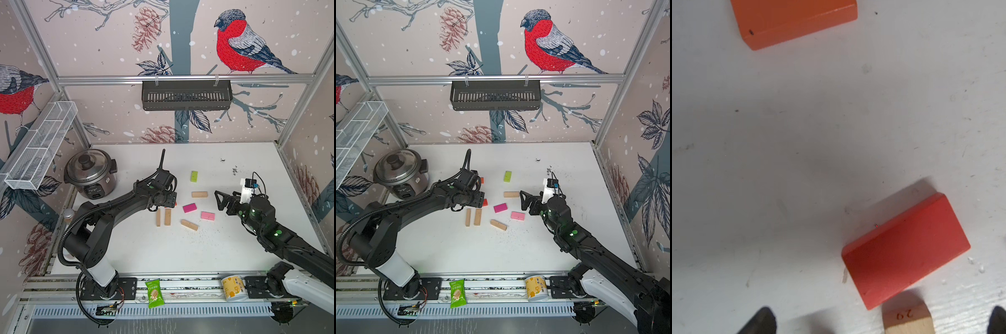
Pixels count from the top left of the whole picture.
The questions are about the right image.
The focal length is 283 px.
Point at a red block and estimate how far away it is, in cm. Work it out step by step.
Position in the image: (905, 249)
Endpoints: (853, 280), (957, 219)
Apparent span = √((957 - 853)² + (280 - 219)²) = 121 px
Real span ≈ 6.0 cm
Depth = focal length · real span / apparent span = 283 · 6.0 / 121 = 14.0 cm
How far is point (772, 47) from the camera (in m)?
0.15
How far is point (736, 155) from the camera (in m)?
0.15
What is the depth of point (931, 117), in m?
0.16
